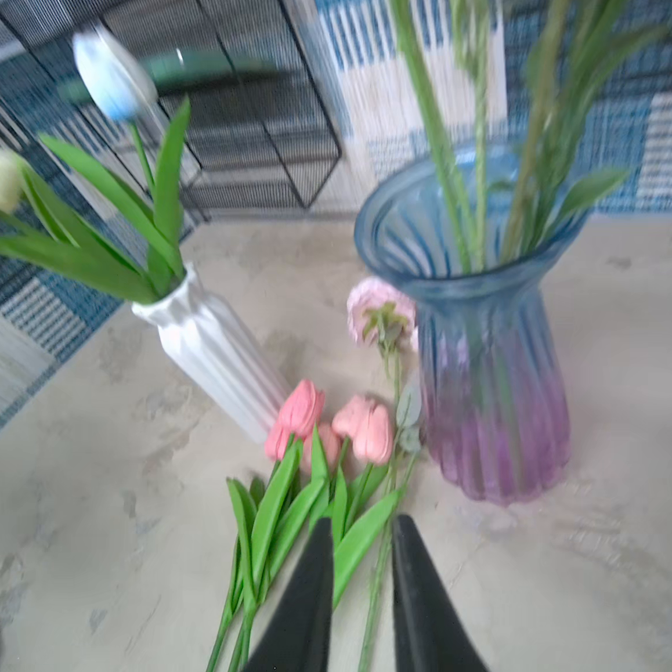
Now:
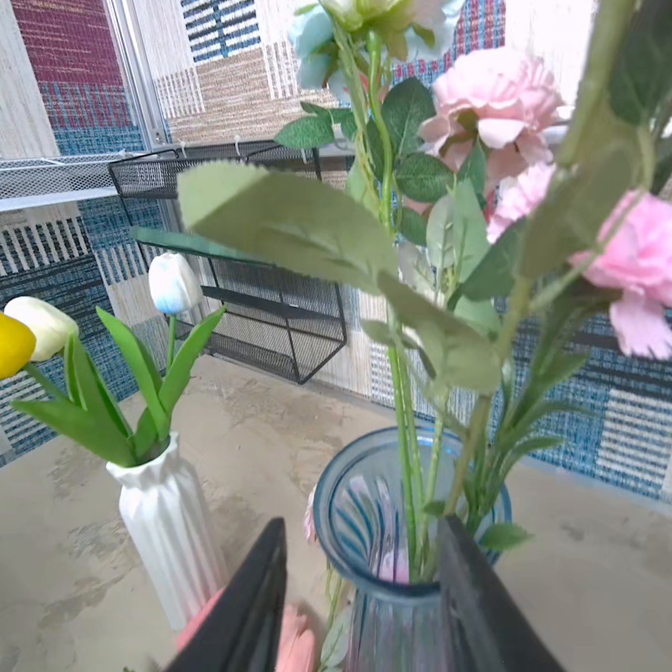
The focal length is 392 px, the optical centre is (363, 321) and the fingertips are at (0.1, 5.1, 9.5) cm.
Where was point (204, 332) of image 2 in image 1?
[177, 138]
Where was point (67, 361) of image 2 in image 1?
[34, 201]
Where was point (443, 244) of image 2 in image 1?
out of view
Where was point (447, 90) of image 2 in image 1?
out of view
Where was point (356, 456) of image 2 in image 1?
[389, 196]
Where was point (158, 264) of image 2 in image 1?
[83, 50]
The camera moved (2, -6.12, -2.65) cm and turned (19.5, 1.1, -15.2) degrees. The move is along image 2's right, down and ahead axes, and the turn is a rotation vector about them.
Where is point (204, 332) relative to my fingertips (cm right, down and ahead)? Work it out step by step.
Match in image 1: (177, 138)
Lens distortion: small, but non-square pixels can throw off triangulation
Depth by eye ≈ 32.6 cm
Right of the camera = (x - centre x) · depth / focal length = (204 - 363) · 32.6 / 392 = -13.2 cm
Down from the camera = (y - centre y) · depth / focal length = (332 - 321) · 32.6 / 392 = 0.9 cm
Offset = (right, down, depth) - fingertips = (-13.2, 0.9, 32.6) - (0.1, 5.1, 9.5) = (-13.3, -4.2, 23.1) cm
Between the fingers? no
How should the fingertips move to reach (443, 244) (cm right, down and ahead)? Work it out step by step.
Match in image 1: out of view, so can't triangulate
Depth by eye ≈ 22.2 cm
Right of the camera ≈ 4.6 cm
Down from the camera ≈ -4.1 cm
Offset = (right, down, depth) - fingertips = (4.6, -4.1, 22.2) - (0.1, 5.1, 9.5) = (4.5, -9.2, 12.7) cm
Between the fingers? no
